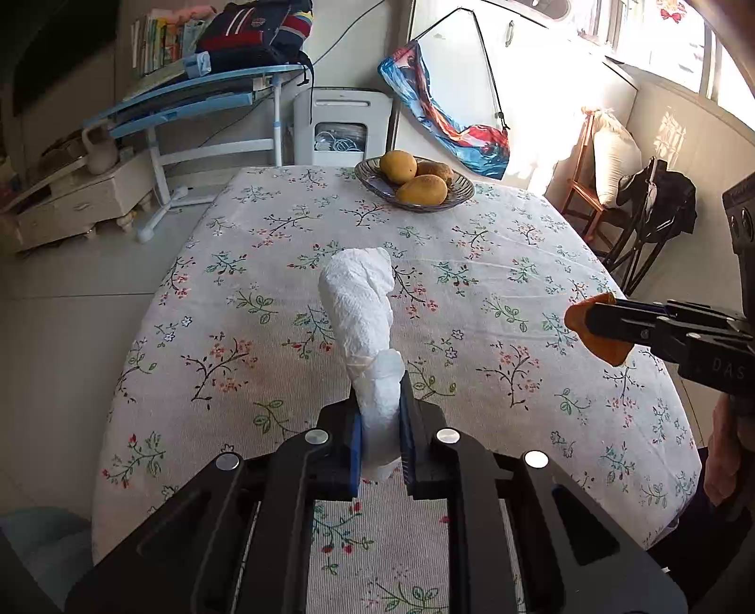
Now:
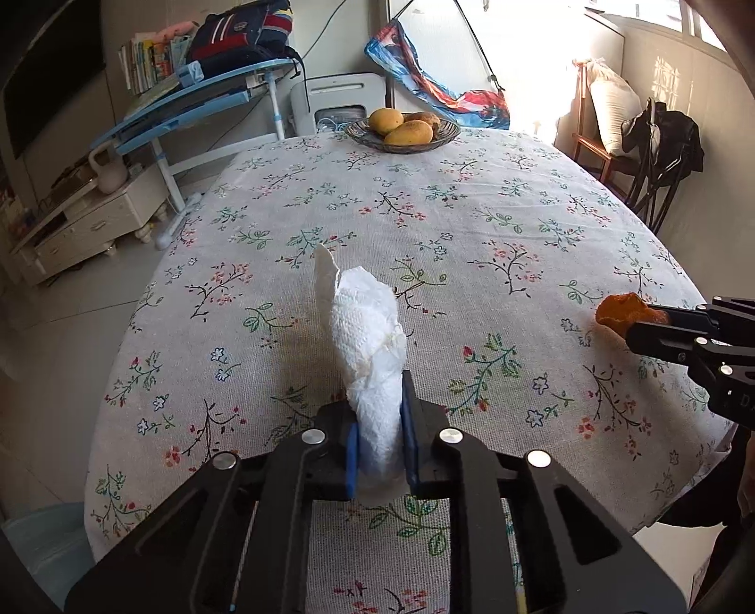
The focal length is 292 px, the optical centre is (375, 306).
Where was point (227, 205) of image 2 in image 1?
[223, 248]
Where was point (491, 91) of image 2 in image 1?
[496, 128]
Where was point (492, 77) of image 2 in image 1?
[499, 114]
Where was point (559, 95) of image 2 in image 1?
[562, 139]
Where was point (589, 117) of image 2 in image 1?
[588, 165]
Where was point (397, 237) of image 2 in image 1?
[408, 331]
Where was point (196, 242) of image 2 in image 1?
[189, 295]
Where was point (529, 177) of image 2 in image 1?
[536, 256]
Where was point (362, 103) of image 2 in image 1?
[365, 122]
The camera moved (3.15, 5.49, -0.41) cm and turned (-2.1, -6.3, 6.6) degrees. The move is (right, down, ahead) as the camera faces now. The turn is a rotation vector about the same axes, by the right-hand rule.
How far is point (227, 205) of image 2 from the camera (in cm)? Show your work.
Same point in image 1: (223, 248)
Lens distortion: too large to triangulate
Depth ≈ 25.3 cm
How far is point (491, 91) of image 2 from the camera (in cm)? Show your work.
Same point in image 1: (496, 128)
Lens distortion: too large to triangulate
Depth ≈ 85.2 cm
